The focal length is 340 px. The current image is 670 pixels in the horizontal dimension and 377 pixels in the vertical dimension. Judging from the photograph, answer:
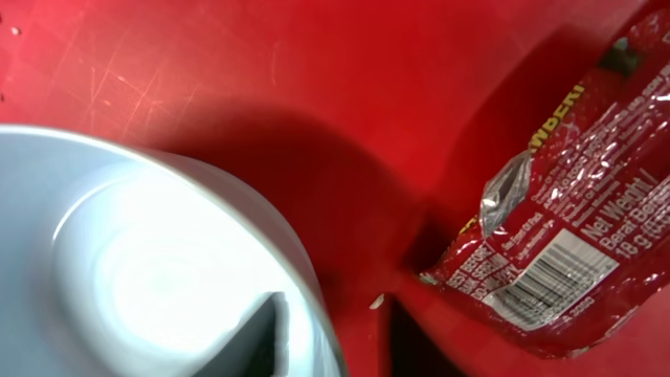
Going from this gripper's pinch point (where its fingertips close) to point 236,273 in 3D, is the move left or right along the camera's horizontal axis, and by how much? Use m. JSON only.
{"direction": "left", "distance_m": 0.031}

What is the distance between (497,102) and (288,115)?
62 millimetres

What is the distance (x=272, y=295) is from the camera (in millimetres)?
111

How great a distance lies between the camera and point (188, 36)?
98 mm

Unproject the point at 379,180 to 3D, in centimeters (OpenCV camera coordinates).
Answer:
(1.4, -0.3, 10.6)

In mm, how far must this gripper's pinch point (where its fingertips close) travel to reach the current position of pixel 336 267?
20

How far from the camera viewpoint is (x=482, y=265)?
0.10 metres

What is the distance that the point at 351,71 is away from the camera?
0.10 m

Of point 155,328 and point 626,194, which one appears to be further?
point 155,328

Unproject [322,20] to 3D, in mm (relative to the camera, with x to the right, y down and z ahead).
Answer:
(-4, -48, 96)

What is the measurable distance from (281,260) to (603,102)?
0.308ft

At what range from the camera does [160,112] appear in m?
0.10

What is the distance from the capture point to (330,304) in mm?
117

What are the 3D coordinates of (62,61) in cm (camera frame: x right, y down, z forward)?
(-8.2, -3.9, 10.1)

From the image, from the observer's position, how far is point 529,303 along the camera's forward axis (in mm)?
96

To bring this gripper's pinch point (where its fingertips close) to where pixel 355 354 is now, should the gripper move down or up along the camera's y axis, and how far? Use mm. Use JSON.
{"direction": "down", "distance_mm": 25}

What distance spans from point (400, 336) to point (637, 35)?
3.34 inches

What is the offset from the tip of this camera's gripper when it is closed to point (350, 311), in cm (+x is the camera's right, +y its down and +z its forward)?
(0.6, 0.8, 2.2)

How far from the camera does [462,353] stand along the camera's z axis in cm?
11.9

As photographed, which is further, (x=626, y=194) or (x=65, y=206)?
(x=65, y=206)

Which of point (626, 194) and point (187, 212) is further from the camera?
point (187, 212)

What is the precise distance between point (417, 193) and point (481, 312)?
4.3cm

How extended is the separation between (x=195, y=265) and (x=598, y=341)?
125mm

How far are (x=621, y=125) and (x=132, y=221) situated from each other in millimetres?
137

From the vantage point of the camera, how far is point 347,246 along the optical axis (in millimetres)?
111
